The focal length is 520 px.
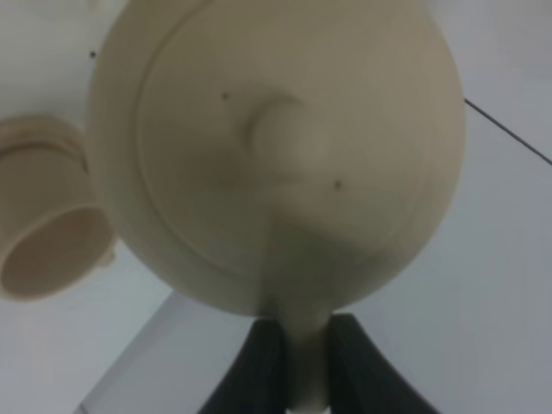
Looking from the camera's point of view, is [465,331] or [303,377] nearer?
[303,377]

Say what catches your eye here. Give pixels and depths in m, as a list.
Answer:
- brown teapot (276, 155): 0.117 m
- teacup (43, 250): 0.232 m

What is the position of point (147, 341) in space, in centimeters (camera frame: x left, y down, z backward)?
(11.6, 11.9, -46.7)

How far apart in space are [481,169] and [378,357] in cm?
29.3

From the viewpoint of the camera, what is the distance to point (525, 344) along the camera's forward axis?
37.3 cm

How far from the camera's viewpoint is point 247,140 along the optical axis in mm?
117

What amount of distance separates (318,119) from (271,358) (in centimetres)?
5.3

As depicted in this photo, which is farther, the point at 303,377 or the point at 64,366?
the point at 64,366

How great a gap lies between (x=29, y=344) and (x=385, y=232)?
29.8 cm

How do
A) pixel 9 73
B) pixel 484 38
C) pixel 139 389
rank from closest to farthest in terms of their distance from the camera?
1. pixel 9 73
2. pixel 484 38
3. pixel 139 389

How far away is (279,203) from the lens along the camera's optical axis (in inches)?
4.73

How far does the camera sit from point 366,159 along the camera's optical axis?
0.398 feet

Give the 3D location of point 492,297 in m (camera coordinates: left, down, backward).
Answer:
(-0.151, 0.063, -0.374)

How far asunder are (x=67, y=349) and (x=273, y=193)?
1.077 feet

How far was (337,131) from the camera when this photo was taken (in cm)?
11.9

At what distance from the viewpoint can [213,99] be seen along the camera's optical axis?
115mm

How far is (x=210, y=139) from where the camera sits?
117 mm

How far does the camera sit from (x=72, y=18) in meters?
0.187
